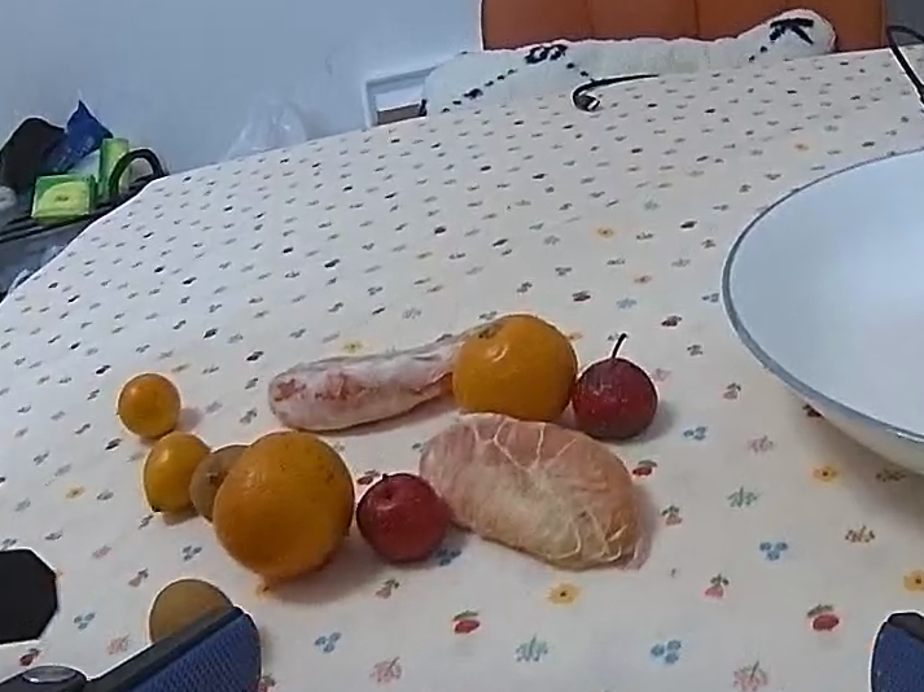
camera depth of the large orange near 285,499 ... 10.0 inches
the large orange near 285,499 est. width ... 1.5 inches
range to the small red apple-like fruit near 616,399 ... 11.5 inches
